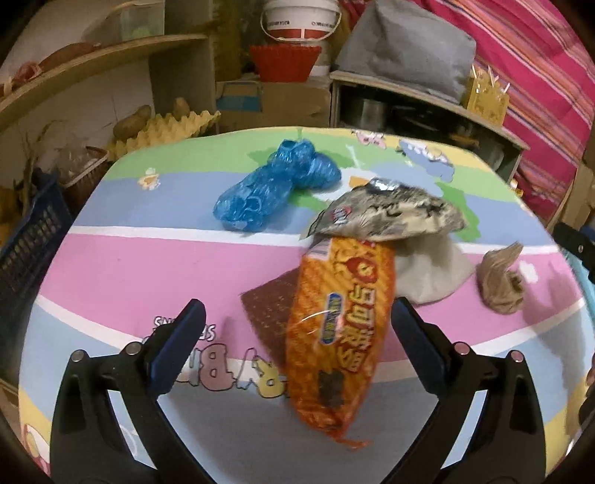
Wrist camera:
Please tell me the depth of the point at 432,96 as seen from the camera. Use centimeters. The depth is 54.2 centimeters.
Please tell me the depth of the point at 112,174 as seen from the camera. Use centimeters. The depth is 26.5 centimeters.
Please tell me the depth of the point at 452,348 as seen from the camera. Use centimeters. The depth is 6.4 centimeters.
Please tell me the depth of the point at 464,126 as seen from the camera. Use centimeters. The depth is 68.0 centimeters.
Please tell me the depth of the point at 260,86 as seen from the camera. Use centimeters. The depth is 54.6 centimeters.
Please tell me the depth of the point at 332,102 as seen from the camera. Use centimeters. The depth is 63.5 centimeters.
